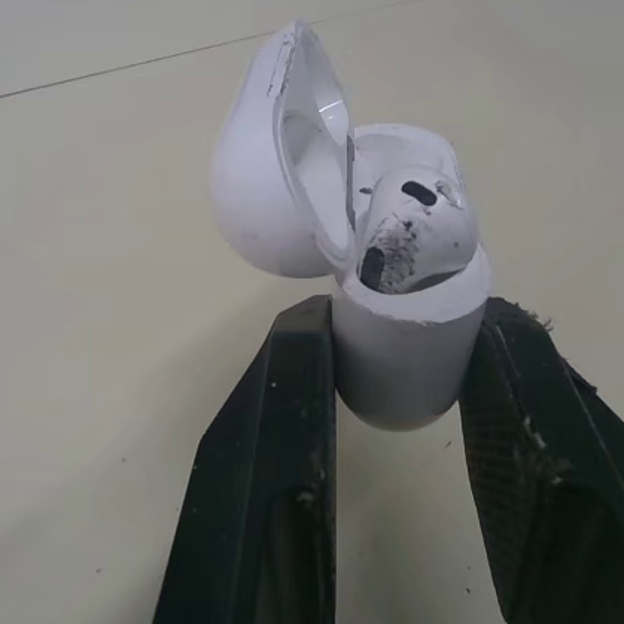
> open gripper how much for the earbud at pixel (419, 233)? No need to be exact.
15 mm
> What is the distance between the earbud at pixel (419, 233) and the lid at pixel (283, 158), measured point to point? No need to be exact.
18 mm
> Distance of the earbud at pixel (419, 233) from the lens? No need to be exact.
71 mm
